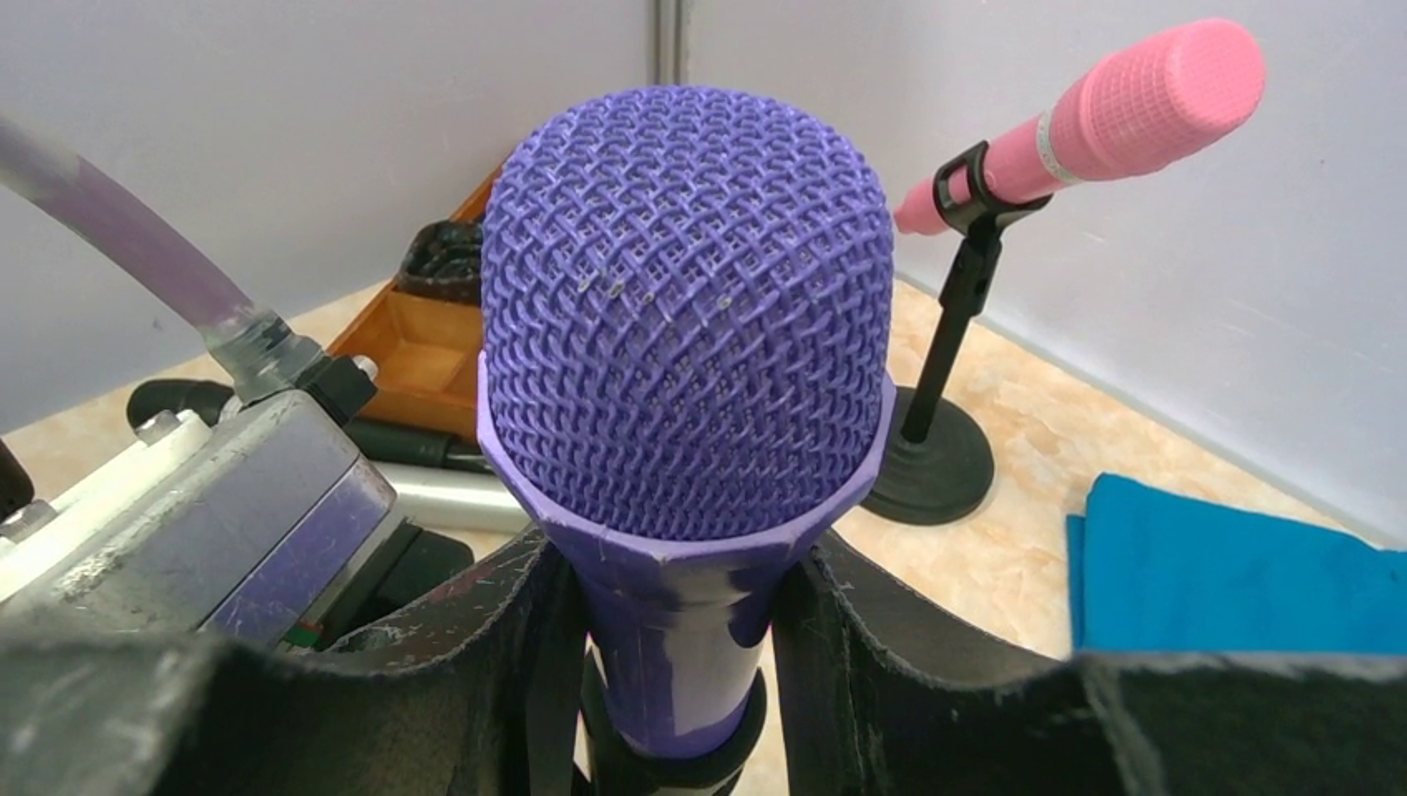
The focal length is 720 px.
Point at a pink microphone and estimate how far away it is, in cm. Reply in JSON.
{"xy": [1175, 90], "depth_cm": 22.7}
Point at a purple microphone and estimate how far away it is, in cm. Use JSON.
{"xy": [686, 390], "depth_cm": 7.5}
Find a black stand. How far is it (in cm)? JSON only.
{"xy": [929, 490], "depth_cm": 43.2}
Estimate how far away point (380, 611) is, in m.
0.145
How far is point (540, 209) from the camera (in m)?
0.074
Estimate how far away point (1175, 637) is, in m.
0.365
